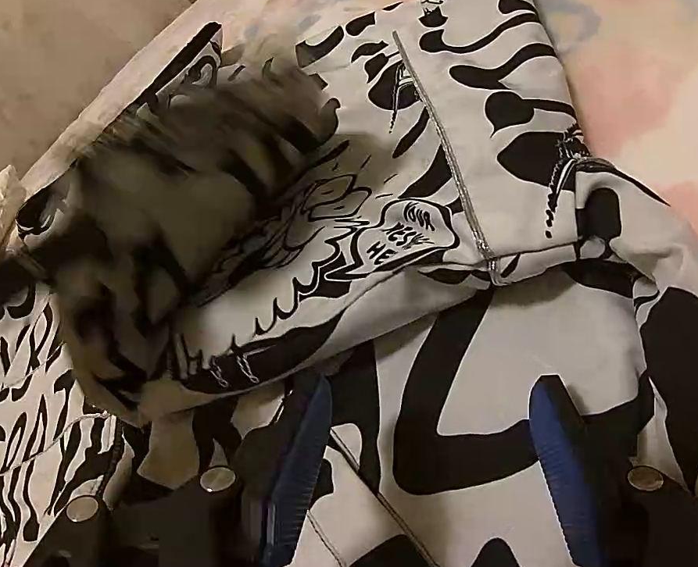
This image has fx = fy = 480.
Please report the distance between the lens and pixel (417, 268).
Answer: I'd say 14.3 centimetres.
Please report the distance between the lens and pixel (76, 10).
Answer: I'd say 114.1 centimetres.
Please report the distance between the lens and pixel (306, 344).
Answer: I'd say 15.6 centimetres.
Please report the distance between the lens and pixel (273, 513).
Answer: I'd say 6.9 centimetres.
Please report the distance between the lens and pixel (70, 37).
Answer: I'd say 119.1 centimetres.
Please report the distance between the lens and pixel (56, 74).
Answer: I'd say 125.3 centimetres.
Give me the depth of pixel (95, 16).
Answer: Roughly 117.5 centimetres.
